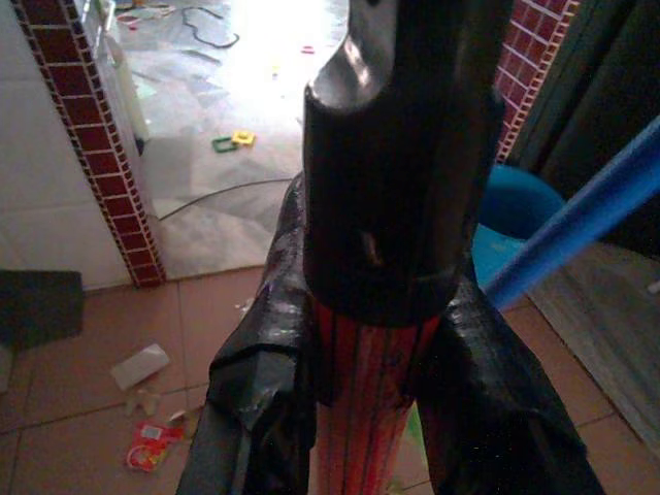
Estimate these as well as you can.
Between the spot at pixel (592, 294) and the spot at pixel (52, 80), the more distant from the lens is the spot at pixel (592, 294).
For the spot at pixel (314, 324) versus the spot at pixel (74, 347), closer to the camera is the spot at pixel (314, 324).
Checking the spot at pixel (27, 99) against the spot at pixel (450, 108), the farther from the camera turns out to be the spot at pixel (27, 99).
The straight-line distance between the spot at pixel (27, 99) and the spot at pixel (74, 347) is 489 millimetres.
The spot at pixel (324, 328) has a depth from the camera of 67 millimetres.
